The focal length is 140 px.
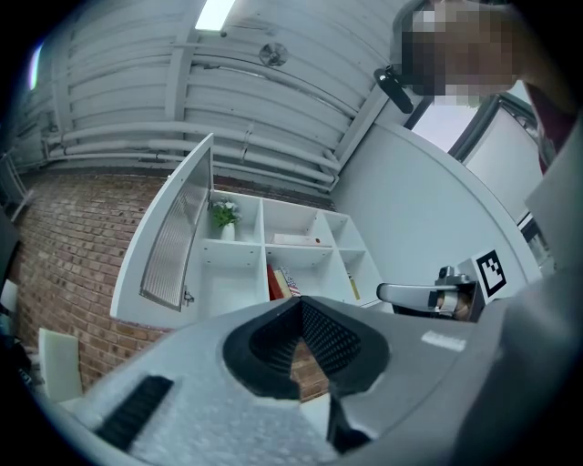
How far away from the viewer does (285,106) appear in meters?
1.12

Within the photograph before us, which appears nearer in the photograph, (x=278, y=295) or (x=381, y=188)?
(x=278, y=295)

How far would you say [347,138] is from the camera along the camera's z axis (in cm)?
138.4

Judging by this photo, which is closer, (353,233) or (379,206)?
(353,233)

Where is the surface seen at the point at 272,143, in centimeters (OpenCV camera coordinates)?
(-18.6, -76.3, 106.8)

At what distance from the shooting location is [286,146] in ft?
3.66

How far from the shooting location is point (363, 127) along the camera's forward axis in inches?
47.33

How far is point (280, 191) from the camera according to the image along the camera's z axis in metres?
1.46

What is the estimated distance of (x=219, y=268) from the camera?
0.66 metres

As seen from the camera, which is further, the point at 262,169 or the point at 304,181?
the point at 304,181

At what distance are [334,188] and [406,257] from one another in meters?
1.21

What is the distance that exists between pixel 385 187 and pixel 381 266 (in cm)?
69.8

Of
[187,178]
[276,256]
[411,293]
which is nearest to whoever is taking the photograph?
[411,293]

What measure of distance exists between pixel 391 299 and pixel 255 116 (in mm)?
1705

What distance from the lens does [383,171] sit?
110.5 cm

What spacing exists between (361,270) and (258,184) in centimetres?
125.0

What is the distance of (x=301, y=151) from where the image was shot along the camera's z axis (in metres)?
1.17

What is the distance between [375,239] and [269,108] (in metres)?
1.66

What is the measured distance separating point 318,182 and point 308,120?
714mm

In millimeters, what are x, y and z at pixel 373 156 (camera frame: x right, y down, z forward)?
(817, -779, 1210)

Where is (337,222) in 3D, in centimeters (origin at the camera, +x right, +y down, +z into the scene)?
(34.6, -6.7, 106.8)

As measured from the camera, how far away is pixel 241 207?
2.543 ft

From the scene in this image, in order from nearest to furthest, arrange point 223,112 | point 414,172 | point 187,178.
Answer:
point 187,178 < point 414,172 < point 223,112
